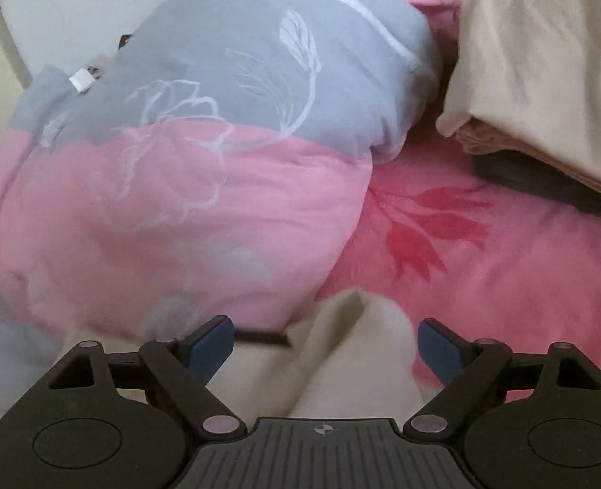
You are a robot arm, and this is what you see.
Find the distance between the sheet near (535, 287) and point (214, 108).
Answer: 26.2 cm
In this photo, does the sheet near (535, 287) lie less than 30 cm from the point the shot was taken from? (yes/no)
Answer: yes
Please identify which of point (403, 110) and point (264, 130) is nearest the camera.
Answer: point (264, 130)
